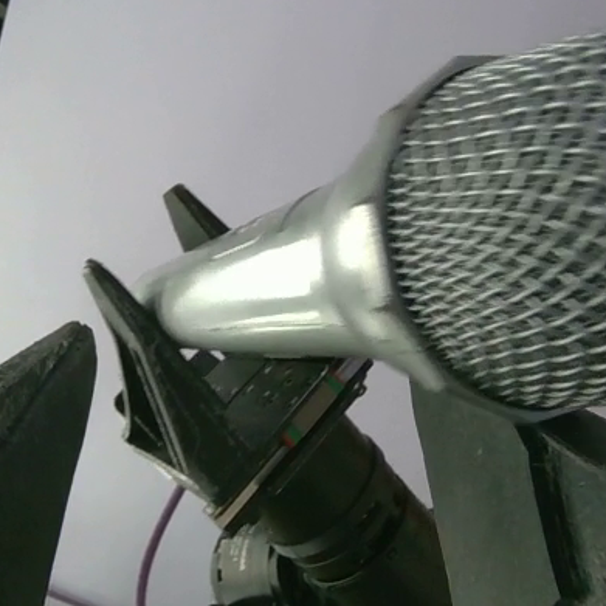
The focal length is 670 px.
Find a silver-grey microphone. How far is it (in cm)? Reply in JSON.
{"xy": [563, 248], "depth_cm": 6.3}
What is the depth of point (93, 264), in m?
0.20
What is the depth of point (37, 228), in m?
0.84
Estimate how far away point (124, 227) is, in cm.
81.8
